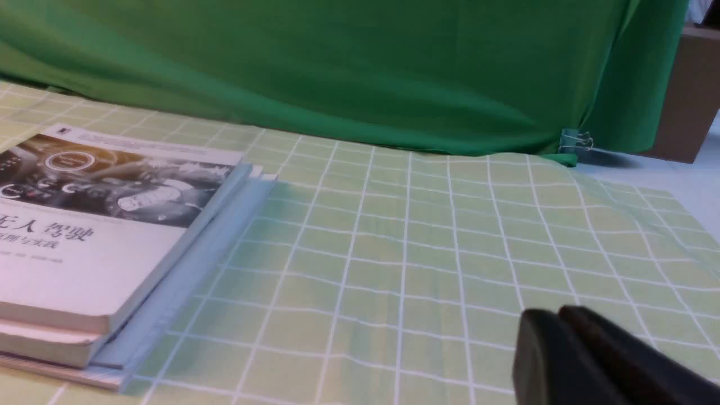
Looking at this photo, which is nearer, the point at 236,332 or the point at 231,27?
the point at 236,332

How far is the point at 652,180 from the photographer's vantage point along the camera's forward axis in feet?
1.994

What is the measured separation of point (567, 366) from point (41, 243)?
1.100 ft

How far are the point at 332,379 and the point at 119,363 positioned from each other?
118 millimetres

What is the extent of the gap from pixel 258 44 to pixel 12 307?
0.421 meters

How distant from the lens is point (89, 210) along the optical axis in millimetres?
359

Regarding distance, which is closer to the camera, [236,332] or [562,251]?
[236,332]

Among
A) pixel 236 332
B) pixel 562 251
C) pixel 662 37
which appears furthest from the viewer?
pixel 662 37

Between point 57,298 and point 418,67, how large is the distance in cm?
44.6

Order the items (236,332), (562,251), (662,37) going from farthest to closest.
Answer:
(662,37)
(562,251)
(236,332)

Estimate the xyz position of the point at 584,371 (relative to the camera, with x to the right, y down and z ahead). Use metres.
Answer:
(0.035, 0.026, 0.085)

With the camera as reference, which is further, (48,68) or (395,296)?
(48,68)

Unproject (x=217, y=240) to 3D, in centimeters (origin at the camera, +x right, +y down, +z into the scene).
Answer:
(-12.0, 2.2, 40.0)

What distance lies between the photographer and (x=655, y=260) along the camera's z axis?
44.4 centimetres

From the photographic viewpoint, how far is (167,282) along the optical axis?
0.338 metres

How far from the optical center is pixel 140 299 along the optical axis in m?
0.302

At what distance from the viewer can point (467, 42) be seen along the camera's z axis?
22.71 inches

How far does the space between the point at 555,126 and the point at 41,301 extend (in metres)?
0.549

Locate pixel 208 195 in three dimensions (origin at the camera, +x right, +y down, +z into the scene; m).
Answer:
(-0.127, -0.013, 0.400)

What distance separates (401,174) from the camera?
0.552 meters

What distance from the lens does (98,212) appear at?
358 mm

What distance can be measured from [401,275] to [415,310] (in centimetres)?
4.0

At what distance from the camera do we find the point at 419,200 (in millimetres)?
505
